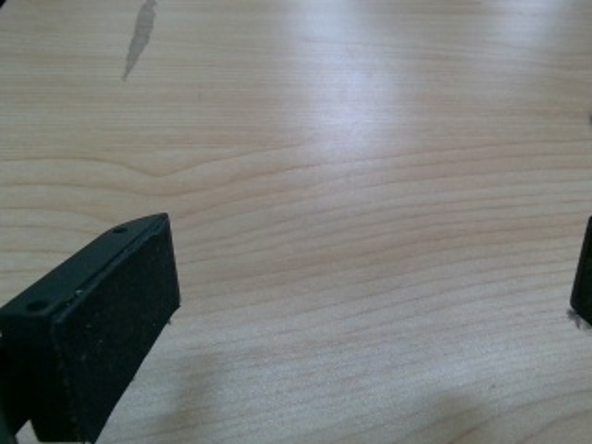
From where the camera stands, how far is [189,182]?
0.513 ft

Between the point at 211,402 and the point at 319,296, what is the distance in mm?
43

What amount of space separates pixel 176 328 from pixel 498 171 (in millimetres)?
143

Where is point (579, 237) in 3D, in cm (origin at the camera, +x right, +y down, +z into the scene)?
(11.1, 0.6, 14.7)

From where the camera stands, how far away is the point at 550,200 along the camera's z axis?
0.159 m

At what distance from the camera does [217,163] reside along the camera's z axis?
0.163 meters

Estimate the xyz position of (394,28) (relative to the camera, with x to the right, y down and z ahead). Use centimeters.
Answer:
(6.3, -12.2, 24.7)

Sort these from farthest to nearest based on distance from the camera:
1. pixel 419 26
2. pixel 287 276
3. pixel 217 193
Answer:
pixel 419 26
pixel 217 193
pixel 287 276

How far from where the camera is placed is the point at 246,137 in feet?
0.572

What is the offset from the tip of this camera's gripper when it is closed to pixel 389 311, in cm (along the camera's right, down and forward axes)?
(0.9, 2.6, 1.5)

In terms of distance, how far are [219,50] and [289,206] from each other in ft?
0.374

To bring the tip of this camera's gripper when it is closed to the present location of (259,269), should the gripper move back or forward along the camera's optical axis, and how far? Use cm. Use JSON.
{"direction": "forward", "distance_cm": 2.3}

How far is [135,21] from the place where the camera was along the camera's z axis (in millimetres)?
232

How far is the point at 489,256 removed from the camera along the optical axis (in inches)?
5.51

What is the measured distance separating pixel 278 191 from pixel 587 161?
0.146 meters

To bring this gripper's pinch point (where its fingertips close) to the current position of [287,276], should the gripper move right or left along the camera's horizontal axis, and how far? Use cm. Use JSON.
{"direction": "left", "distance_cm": 2.3}

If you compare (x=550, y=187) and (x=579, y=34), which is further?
(x=579, y=34)

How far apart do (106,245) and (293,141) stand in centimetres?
11.1

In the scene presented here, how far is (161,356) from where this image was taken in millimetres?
115

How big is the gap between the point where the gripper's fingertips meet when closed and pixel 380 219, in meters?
0.041

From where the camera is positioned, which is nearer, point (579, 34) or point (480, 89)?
point (480, 89)

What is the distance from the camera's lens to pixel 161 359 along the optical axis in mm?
114

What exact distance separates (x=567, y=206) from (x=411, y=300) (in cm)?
8.7

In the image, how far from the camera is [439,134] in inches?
7.18

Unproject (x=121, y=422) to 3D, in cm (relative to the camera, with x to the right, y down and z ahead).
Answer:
(-4.3, 5.0, 10.4)

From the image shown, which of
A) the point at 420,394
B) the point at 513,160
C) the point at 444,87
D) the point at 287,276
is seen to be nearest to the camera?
the point at 420,394

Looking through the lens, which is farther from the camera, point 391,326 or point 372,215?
point 372,215
